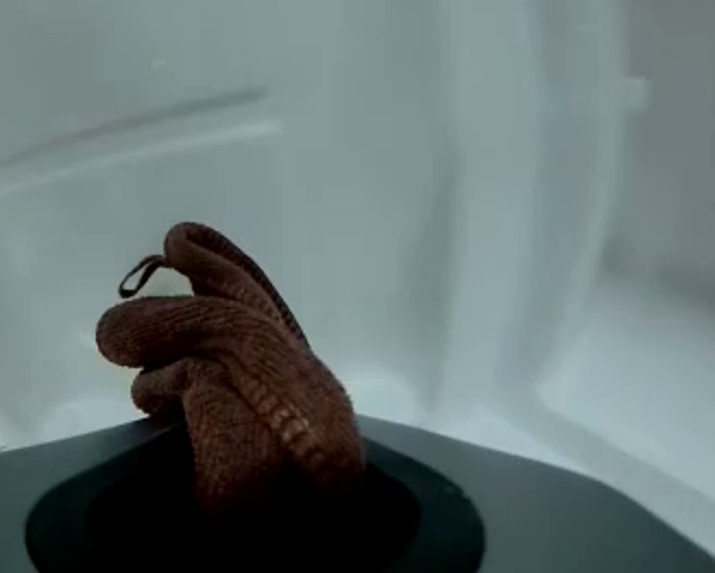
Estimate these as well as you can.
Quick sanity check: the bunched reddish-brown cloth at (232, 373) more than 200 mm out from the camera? No
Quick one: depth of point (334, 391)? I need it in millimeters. Approx. 83 mm
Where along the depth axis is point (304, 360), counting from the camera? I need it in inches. Approx. 3.3 in
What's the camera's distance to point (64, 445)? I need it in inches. Approx. 2.2 in
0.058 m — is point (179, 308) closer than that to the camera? No
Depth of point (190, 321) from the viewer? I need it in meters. Approx. 0.084 m
